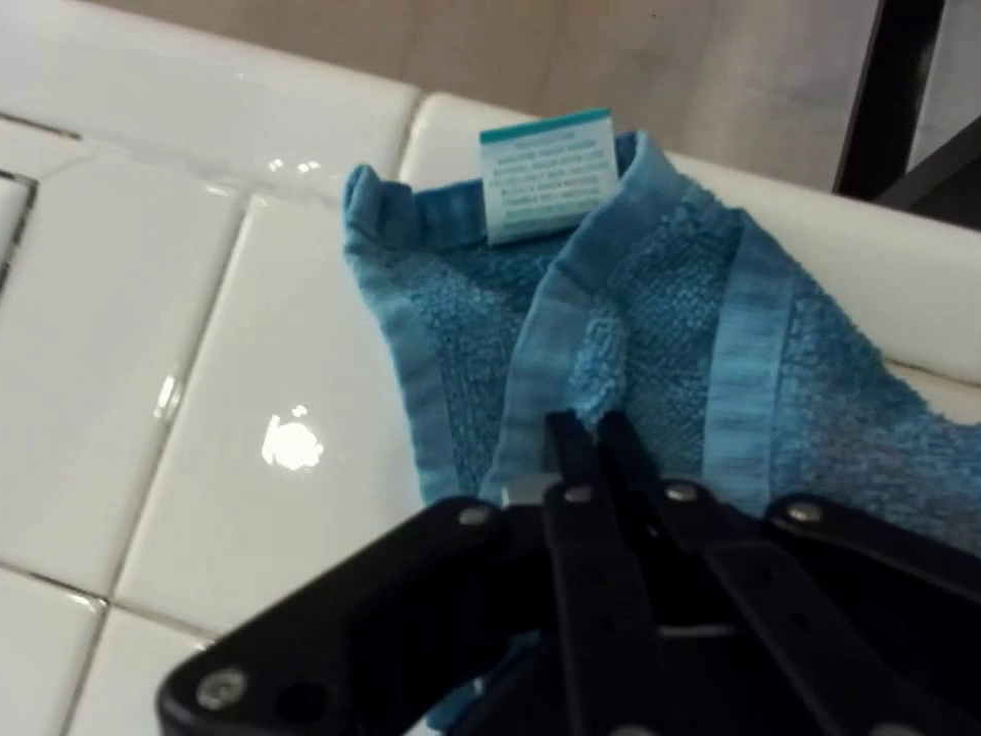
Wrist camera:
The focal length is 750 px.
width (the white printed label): 1.3 inches
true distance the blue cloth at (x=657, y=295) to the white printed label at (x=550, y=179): 1.5 inches
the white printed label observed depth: 7.1 inches
